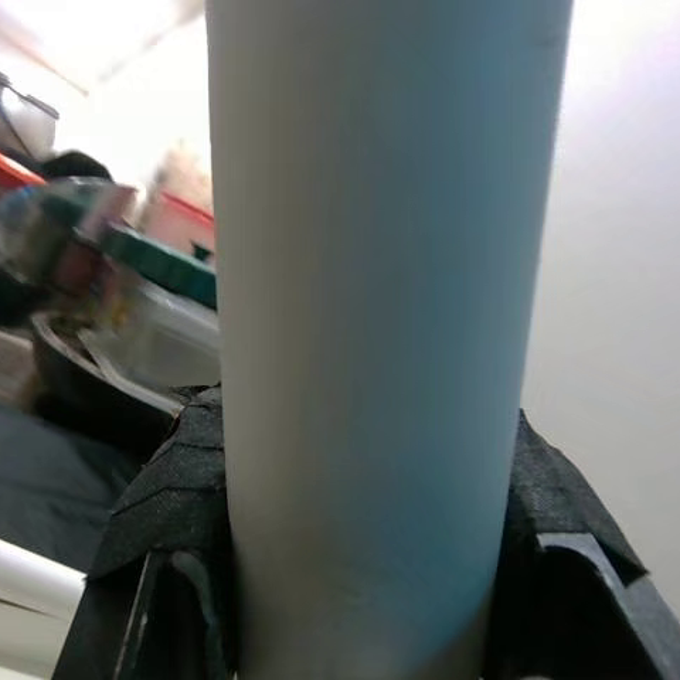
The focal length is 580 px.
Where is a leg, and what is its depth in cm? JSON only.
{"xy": [378, 284], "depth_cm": 5.3}
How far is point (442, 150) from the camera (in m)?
0.052
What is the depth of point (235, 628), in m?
0.066
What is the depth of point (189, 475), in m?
0.068
